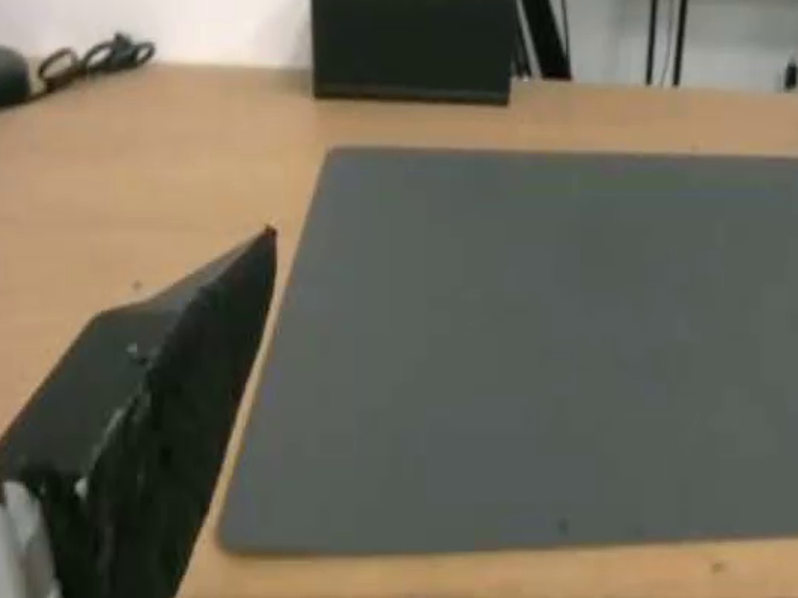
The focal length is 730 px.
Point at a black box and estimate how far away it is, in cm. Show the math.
Location: (395, 35)
Edges: (313, 27), (515, 36)
Apparent size = √((515 − 313)² + (36 − 27)²) = 202 px
True size ≈ 19.8 cm
Distance = focal length × true size / apparent size = 730 × 19.8 / 202 = 71.6 cm
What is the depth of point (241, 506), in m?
0.275
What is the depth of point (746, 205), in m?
0.548
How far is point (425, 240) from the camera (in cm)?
46.9
